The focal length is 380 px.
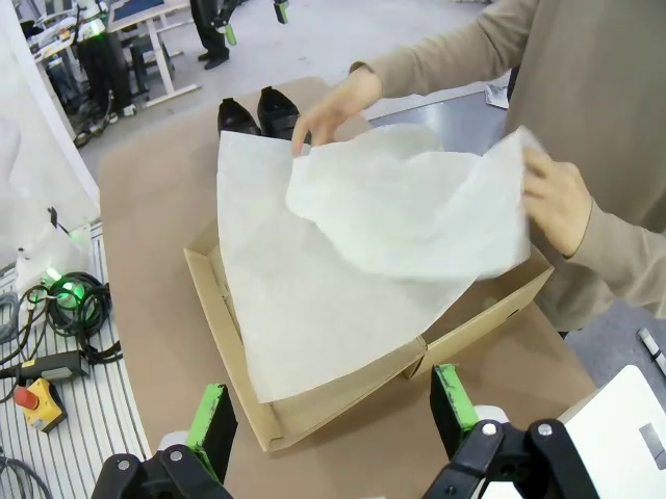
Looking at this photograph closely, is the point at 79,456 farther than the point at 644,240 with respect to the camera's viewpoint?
Yes

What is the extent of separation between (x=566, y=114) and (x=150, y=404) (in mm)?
663

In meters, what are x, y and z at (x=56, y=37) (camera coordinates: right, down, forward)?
(-1.882, -1.555, 1.805)

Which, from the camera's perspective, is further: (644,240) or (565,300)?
(565,300)

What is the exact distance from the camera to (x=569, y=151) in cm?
37.0

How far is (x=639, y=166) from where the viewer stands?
29.4cm

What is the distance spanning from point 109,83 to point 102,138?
1.328 feet

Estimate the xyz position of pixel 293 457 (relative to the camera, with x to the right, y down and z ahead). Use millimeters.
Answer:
(-41, 239, 418)

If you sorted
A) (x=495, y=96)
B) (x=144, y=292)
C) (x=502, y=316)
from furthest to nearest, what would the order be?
1. (x=495, y=96)
2. (x=144, y=292)
3. (x=502, y=316)

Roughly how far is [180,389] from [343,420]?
0.768 feet

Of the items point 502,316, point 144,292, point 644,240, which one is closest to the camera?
point 644,240

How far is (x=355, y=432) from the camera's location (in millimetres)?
424

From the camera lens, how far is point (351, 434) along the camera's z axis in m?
0.425

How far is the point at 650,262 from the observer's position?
10.23 inches

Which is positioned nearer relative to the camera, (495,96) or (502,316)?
(502,316)

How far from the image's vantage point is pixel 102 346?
2.055 feet

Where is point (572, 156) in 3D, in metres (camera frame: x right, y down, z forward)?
(0.287, -0.123, 0.368)

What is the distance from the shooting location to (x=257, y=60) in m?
2.600

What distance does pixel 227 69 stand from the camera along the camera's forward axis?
8.527 feet

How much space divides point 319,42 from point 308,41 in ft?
0.358

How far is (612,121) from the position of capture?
30.2 centimetres

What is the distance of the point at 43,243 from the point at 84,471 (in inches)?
18.51

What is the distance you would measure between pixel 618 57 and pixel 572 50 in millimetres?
62
